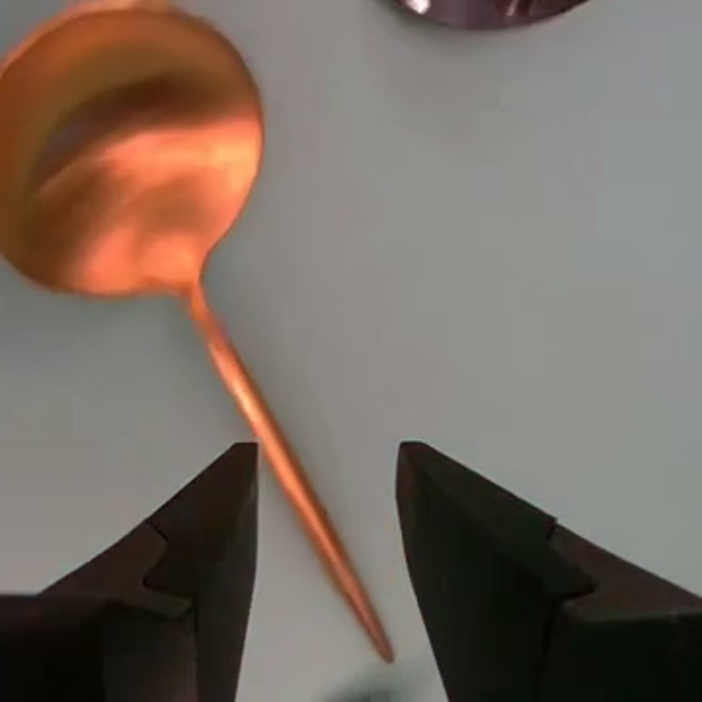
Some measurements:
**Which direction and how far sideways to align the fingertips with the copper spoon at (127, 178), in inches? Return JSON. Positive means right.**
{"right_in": -1.3}

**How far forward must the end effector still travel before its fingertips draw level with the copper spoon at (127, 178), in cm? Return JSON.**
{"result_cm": 1.6}

